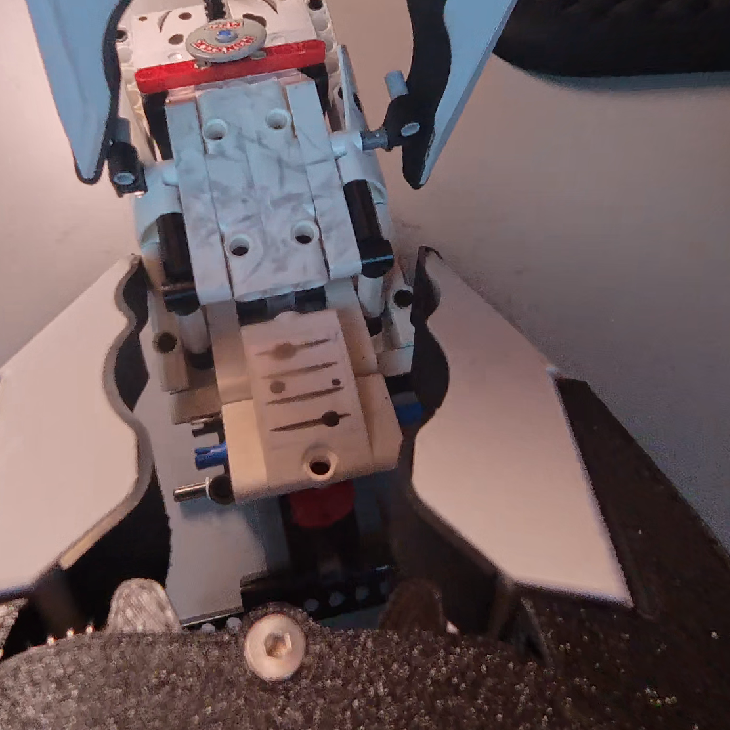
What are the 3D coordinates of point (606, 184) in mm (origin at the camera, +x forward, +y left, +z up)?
(242, -102, 80)

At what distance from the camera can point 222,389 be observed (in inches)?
4.87

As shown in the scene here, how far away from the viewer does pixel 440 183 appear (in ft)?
0.759

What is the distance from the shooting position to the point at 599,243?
23.3 cm

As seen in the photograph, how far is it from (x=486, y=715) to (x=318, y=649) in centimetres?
1.6

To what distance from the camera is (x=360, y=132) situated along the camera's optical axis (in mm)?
134

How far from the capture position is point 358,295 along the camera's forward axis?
0.137 metres

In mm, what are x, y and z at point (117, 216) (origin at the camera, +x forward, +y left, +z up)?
(207, 106, 63)

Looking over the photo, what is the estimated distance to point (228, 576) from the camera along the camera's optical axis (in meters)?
0.180

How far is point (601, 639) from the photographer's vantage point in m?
0.064

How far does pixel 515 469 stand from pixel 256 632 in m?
0.043

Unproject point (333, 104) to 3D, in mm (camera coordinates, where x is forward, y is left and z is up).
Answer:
(153, 10, 79)

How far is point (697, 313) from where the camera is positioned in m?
0.230

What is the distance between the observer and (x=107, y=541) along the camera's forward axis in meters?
0.065
